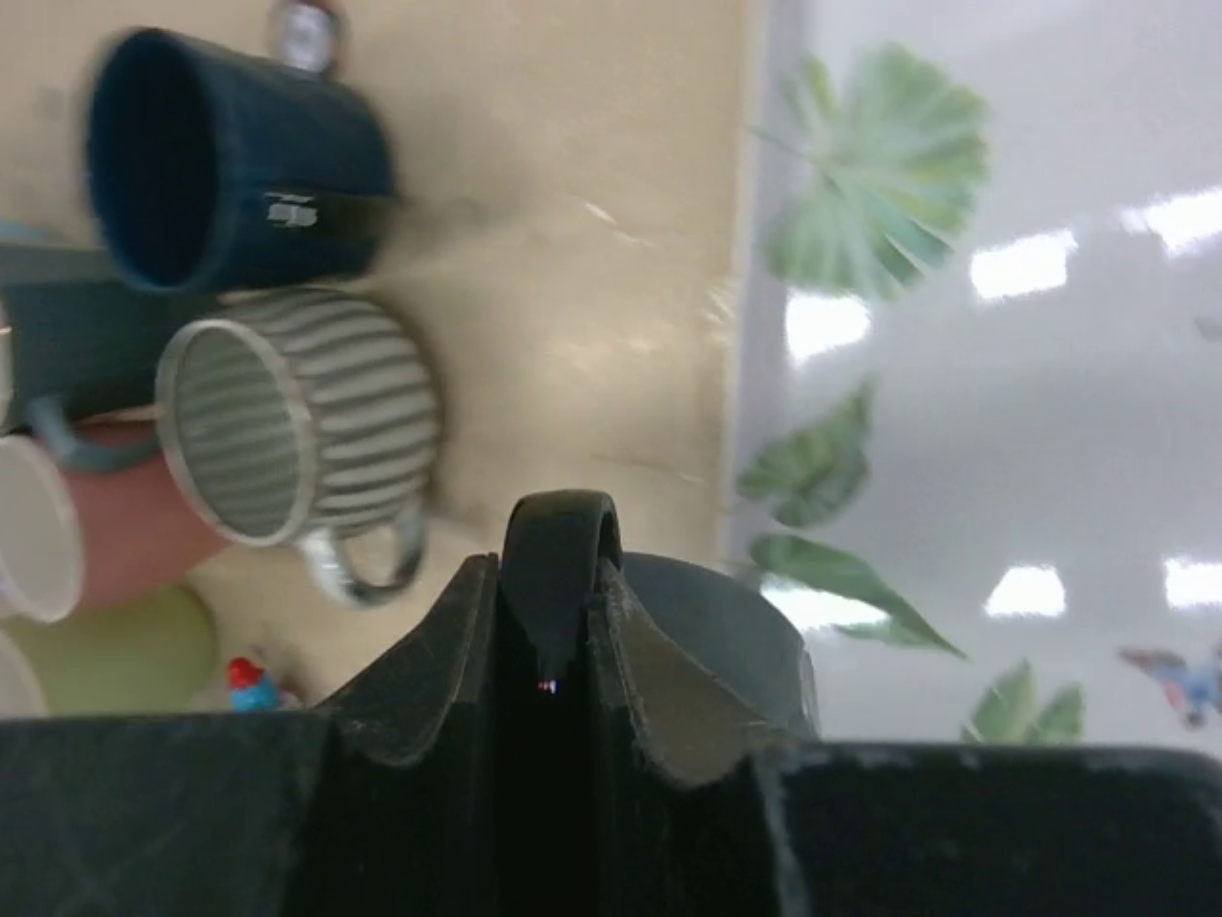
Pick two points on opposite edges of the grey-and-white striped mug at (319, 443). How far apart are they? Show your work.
True size: about 11.1 cm
Endpoints: (159, 421), (435, 460)
Apparent size = sqrt((435 - 159)^2 + (460 - 421)^2) = 279 px
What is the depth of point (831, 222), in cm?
24.1
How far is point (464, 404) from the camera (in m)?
0.335
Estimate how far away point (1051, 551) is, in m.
0.229
